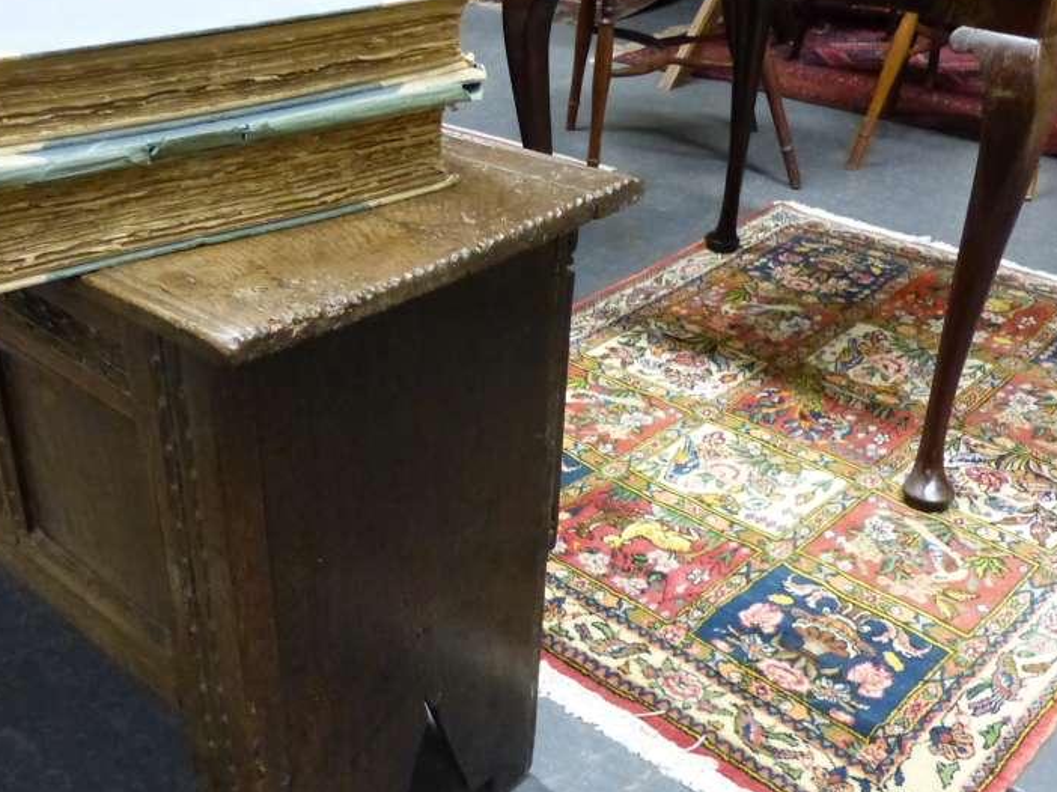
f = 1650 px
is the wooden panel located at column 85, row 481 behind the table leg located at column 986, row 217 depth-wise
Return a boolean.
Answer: false
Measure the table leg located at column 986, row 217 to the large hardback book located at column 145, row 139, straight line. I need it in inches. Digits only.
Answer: 44.4
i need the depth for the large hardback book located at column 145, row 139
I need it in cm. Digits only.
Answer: 123.4
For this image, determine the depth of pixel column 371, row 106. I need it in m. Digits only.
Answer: 1.299
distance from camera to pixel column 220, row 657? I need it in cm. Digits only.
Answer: 138.5
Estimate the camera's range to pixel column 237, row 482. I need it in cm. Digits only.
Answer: 130.5
